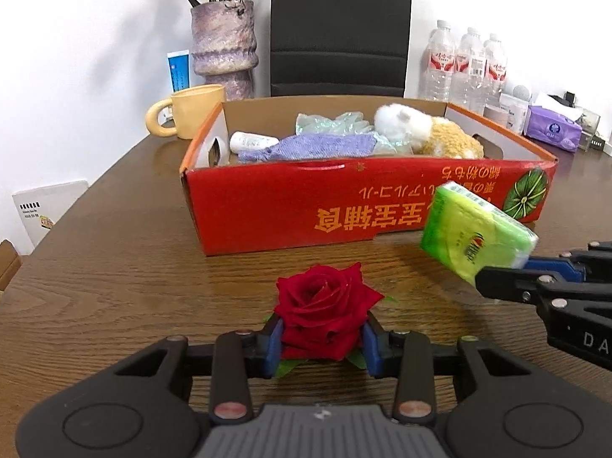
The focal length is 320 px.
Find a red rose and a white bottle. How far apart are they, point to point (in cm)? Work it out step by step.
Red rose: at (324, 307), depth ≈ 13.7 cm
White bottle: at (251, 141), depth ≈ 36.1 cm
Difference across the image ≈ 17.4 cm
Depth difference = 36.1 − 13.7 = 22.4 cm
Distance = √(difference across the image² + depth difference²) = √(17.4² + 22.4²) = 28.4 cm
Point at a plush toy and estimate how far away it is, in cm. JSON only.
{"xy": [426, 131], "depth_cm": 33.8}
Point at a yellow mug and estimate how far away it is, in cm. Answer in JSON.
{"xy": [191, 112], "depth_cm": 43.9}
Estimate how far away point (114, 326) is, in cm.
17.1
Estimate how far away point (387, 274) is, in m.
0.219
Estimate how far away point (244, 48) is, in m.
0.503
